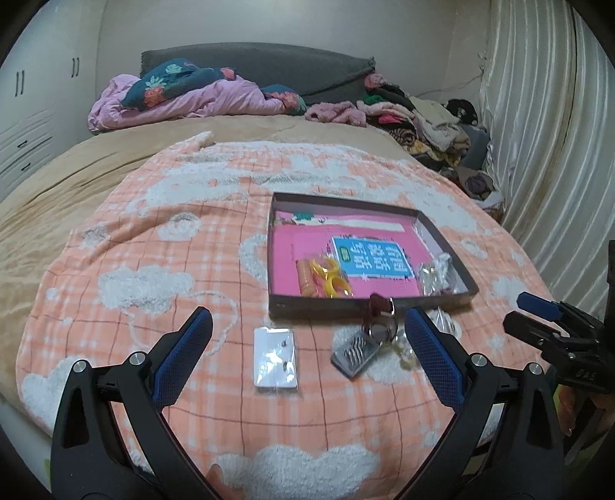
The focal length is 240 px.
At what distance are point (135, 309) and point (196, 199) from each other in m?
0.26

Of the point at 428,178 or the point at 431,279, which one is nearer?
the point at 431,279

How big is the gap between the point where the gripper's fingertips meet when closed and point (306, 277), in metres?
0.16

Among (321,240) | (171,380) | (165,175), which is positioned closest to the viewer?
(171,380)

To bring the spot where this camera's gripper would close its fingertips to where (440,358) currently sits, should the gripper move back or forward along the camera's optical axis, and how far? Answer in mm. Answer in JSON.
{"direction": "back", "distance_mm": 61}

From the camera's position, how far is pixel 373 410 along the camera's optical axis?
18.8cm

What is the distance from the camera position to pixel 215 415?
16.2cm

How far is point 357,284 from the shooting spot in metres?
0.31

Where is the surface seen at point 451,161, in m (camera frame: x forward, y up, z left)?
(1.623, 0.696, -1.196)

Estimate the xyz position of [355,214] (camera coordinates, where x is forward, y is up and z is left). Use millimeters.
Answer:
(446, 59, -93)

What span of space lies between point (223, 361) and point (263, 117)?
140.7 cm

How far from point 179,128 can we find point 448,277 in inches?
48.58

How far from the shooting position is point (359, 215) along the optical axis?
44.7 centimetres

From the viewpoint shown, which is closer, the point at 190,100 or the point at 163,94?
the point at 163,94

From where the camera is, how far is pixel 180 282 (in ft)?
0.86

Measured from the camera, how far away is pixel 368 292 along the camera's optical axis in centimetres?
30.3

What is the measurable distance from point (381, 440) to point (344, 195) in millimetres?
471

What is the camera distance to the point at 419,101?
1.67m

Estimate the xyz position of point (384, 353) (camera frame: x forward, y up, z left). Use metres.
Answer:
(0.242, -0.124, -0.089)

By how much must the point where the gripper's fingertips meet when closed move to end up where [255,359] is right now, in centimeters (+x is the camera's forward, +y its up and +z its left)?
(7.4, -7.5, 4.9)

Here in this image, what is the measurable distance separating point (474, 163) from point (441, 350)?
7.106 ft

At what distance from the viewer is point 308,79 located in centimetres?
168.1

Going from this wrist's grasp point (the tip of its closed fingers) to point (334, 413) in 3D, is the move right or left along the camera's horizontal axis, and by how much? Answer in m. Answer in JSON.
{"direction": "right", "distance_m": 0.026}

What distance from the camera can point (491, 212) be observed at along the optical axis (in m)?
1.28

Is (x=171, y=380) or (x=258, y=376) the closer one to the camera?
(x=171, y=380)

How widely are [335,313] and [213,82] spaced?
1.60 metres

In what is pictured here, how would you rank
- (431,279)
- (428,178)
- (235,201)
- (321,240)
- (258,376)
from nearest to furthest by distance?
(258,376), (431,279), (321,240), (235,201), (428,178)
